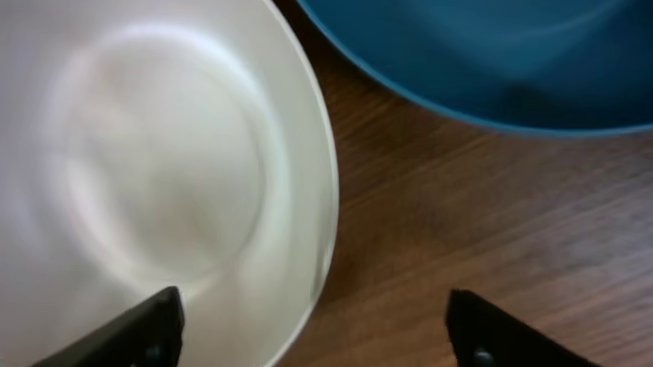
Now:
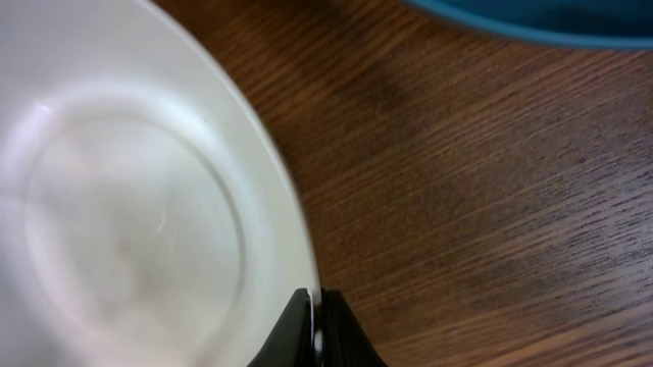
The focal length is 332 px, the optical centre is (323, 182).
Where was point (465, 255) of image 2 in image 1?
[443, 267]
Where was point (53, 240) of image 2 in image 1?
[102, 252]
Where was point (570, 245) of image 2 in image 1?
[522, 259]
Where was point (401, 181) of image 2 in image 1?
[394, 209]
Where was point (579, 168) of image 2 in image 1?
[527, 202]
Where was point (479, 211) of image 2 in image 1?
[453, 233]
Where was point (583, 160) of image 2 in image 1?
[530, 196]
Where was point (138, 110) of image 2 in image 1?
[182, 147]
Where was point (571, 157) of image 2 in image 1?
[521, 193]
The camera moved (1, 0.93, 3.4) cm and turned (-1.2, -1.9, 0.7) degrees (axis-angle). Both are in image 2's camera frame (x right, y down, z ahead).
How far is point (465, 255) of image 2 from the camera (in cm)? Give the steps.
Match in image 1: (443, 267)
Lens distortion: small
Without the rotation = (443, 267) rotated by (1.2, 1.9, -0.7) degrees = (456, 259)
Disparity in x = 456 − 465 = -9 px, too small to triangulate
Depth ≈ 12.1 cm
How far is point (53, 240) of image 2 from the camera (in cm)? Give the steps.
Match in image 1: (102, 252)
Lens distortion: small
Without the rotation = (102, 252) rotated by (1.2, 1.9, -0.7) degrees = (119, 246)
Disparity in x = 119 − 53 = 66 px
Pixels from centre = 119 − 323 = -204 px
Depth = (focal length × move right − pixels from centre × move ahead) / disparity = (332 × 1 − (-204) × 3.4) / 66 = (332 − (-693.6)) / 66 = 1025.6 / 66 = 15.5 cm
